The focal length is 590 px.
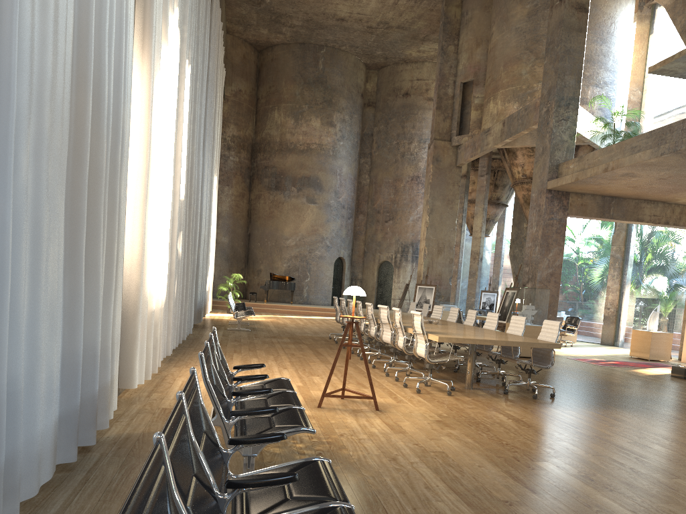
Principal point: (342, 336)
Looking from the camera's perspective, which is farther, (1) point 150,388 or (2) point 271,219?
(2) point 271,219

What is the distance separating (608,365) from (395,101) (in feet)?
60.9

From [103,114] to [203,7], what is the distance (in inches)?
333

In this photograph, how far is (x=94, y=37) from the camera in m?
3.40

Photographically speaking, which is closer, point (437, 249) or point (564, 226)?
point (564, 226)

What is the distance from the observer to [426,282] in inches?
749

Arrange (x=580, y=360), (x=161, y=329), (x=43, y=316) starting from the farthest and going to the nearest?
(x=580, y=360)
(x=161, y=329)
(x=43, y=316)

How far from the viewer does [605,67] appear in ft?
54.1

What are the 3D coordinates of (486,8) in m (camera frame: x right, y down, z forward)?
(4.68, -10.69, 19.16)

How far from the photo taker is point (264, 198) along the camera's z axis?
2639cm

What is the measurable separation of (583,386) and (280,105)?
20910mm

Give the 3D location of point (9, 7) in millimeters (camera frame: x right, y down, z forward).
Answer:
(-1278, -1265, 2258)

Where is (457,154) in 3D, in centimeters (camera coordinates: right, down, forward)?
(393, -626, 2027)

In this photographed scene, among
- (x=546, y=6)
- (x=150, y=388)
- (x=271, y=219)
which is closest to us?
(x=150, y=388)

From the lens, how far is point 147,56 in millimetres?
5697

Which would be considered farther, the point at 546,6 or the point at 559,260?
the point at 546,6

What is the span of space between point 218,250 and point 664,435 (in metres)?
22.2

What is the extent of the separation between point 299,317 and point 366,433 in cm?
1687

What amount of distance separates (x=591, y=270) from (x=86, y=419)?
3891 centimetres

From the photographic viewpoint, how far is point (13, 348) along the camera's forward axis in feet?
8.62

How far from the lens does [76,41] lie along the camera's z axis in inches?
130

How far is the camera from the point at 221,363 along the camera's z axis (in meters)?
4.88

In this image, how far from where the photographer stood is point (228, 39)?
24985 millimetres
